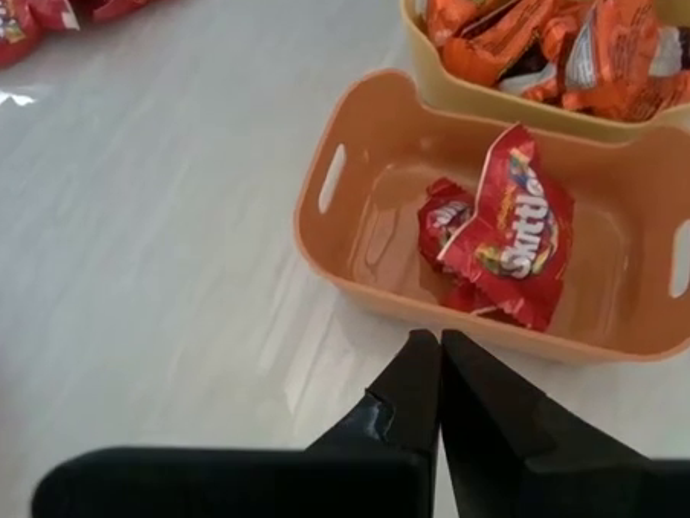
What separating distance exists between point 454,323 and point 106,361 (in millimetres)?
169

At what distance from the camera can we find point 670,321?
0.583 feet

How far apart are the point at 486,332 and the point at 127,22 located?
12.06 inches

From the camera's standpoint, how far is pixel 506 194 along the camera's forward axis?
0.203 metres

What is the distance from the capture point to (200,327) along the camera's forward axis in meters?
0.245

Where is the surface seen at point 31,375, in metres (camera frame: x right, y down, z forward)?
(-0.151, 0.056, 0.246)

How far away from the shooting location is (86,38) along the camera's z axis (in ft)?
1.089

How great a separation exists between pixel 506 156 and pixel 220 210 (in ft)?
0.493

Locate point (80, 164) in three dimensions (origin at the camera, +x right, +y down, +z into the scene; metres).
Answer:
(-0.151, -0.054, 0.293)

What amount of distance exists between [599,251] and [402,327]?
0.336 ft

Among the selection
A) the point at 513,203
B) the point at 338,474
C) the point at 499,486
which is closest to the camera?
the point at 338,474

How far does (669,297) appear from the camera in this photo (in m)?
0.187

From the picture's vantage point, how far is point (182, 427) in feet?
0.746

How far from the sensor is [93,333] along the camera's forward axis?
0.251 metres

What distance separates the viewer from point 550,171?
0.759 ft

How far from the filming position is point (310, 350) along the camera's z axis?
234mm

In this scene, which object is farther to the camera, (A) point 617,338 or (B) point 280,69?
(B) point 280,69

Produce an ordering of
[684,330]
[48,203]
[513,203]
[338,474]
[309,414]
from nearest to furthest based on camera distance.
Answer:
[338,474] → [684,330] → [513,203] → [309,414] → [48,203]

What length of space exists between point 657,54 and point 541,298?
0.139m

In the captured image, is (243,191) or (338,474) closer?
(338,474)

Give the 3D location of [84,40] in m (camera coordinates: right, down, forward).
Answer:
(-0.168, -0.141, 0.332)

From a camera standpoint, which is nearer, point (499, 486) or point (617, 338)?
point (499, 486)

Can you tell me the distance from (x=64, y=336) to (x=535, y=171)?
0.237 metres
